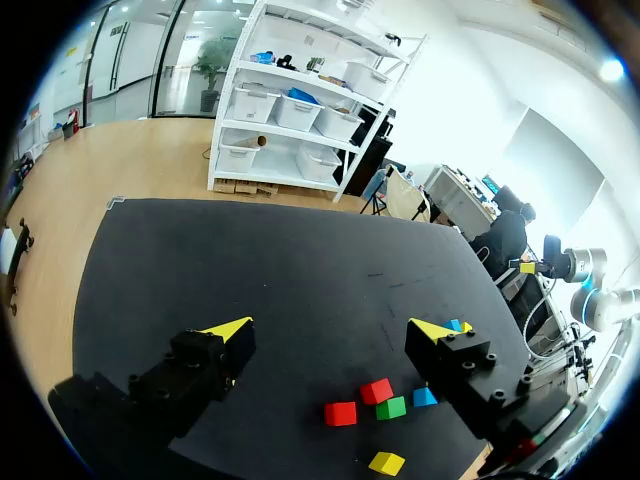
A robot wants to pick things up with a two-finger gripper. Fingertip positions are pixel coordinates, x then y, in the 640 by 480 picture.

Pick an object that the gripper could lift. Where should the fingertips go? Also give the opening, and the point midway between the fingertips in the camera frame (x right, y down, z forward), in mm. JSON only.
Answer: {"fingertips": [[353, 406], [389, 379]], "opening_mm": 75, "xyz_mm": [61, 208, 239]}

